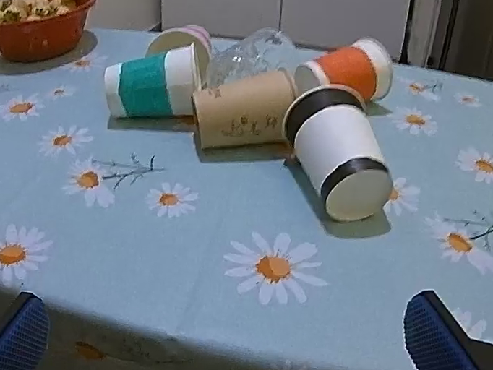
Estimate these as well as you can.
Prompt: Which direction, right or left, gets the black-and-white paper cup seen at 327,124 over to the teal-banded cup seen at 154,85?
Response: left

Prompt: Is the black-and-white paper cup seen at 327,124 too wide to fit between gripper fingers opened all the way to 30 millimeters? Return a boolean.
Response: true

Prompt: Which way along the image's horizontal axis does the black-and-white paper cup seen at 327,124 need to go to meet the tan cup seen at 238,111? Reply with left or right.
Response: left

